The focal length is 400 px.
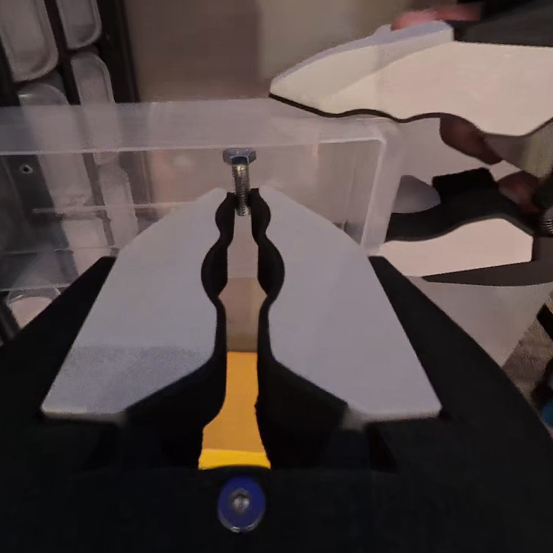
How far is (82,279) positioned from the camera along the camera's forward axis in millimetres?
86

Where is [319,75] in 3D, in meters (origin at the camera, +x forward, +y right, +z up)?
(0.121, 0.013, 0.064)

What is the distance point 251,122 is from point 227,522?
0.104 m

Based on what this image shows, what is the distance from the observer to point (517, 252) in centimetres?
16.1

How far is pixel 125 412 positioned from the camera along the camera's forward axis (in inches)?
2.55

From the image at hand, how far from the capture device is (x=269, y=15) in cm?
20.5

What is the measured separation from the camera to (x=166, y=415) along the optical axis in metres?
0.069

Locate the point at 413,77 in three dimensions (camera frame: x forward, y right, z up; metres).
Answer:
(0.116, 0.040, 0.060)

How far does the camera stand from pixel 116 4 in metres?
0.185

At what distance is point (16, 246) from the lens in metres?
0.145

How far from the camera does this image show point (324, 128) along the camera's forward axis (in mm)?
119

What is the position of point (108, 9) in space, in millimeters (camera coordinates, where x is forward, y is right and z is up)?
(186, -88, 139)

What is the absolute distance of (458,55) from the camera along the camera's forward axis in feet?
0.363
